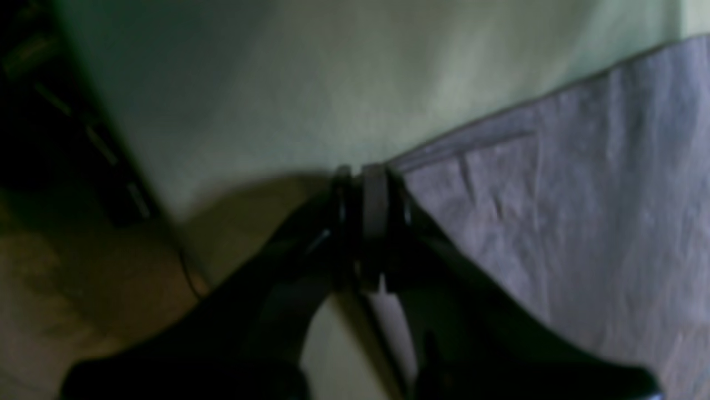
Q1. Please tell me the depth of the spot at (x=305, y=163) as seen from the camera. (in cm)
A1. 11 cm

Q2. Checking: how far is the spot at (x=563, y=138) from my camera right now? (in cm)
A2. 15 cm

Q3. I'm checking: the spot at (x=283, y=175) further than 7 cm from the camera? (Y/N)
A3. Y

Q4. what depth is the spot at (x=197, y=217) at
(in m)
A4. 0.11 m

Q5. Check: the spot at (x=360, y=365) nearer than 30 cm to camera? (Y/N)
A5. Y

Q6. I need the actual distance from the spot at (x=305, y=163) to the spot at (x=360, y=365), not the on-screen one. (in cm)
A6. 9 cm

